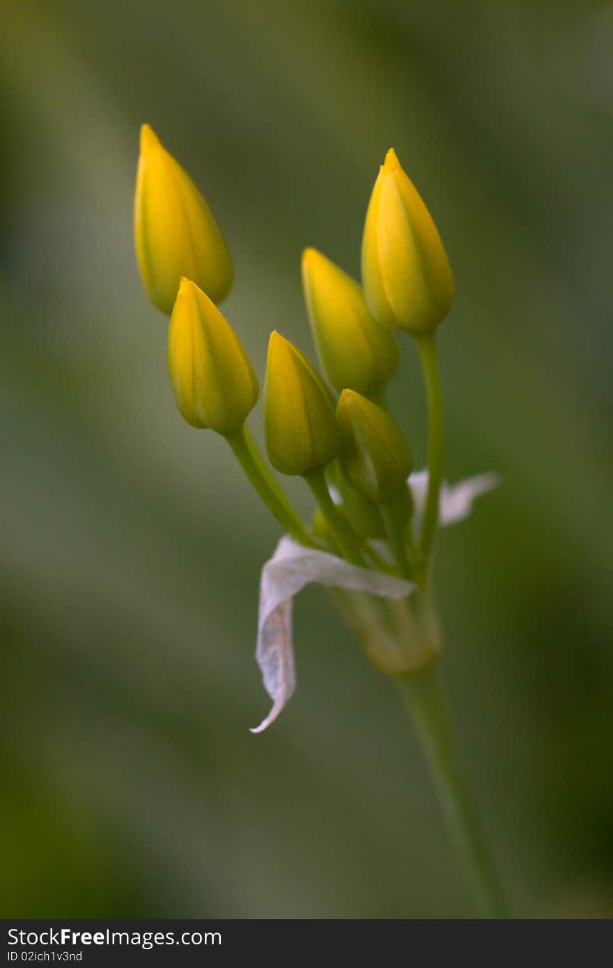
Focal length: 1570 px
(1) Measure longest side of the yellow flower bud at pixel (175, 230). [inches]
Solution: Roughly 0.5 inches
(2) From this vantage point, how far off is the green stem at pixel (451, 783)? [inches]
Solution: Roughly 4.3 inches
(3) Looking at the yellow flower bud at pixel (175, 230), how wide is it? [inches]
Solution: Roughly 0.2 inches
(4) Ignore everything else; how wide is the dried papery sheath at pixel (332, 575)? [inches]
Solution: Roughly 0.3 inches
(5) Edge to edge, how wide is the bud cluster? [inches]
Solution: Roughly 0.8 inches
